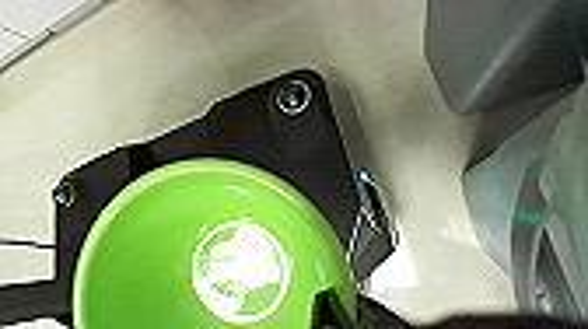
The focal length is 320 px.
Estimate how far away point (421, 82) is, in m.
0.701
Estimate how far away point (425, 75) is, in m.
0.701
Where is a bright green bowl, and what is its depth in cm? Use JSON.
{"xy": [218, 253], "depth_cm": 17.3}
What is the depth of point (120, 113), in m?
1.023
